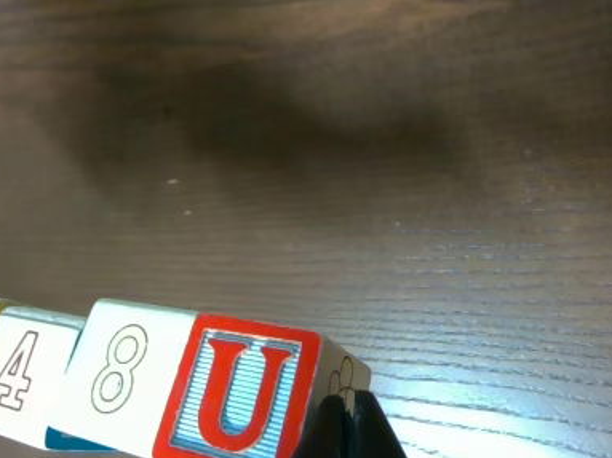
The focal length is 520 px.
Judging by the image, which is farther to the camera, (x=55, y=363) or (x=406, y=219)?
(x=406, y=219)

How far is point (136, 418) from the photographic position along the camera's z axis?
0.101m

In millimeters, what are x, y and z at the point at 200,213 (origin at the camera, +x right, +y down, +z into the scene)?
(-50, -7, 253)

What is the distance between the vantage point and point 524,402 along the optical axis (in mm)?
185

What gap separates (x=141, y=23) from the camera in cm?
26.9

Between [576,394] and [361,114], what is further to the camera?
[361,114]

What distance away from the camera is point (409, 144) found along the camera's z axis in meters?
0.205

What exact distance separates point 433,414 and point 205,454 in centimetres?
13.3

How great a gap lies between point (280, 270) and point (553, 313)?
114 mm

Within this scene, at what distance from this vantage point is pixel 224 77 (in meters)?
0.246

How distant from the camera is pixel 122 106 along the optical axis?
27.5cm

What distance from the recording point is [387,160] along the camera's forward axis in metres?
0.209

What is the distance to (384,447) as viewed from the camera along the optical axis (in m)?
0.070

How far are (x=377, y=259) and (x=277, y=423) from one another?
0.420 ft

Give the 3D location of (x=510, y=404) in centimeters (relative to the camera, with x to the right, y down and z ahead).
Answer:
(7.7, 6.6, 18.7)

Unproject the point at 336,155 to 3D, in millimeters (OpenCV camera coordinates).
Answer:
(13, -31, 219)

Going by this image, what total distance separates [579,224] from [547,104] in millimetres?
44

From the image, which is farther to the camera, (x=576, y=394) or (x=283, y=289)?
(x=283, y=289)

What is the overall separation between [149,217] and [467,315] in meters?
0.163

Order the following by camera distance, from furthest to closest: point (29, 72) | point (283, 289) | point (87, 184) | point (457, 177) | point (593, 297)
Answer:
point (29, 72), point (87, 184), point (283, 289), point (457, 177), point (593, 297)

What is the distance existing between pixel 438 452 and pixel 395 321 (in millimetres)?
54

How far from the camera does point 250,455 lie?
89 mm

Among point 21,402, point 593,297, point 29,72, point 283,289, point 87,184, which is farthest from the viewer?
point 29,72
